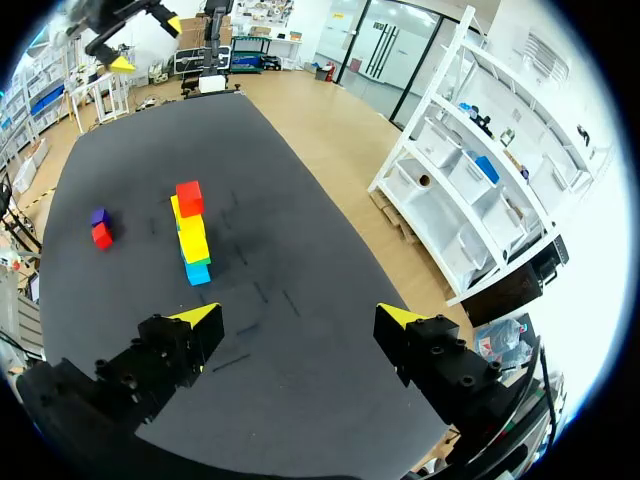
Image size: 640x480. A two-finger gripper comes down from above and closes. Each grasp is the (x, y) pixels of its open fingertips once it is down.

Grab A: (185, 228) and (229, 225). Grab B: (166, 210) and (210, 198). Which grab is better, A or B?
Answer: B

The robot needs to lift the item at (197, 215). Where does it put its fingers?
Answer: [[170, 246], [204, 195]]

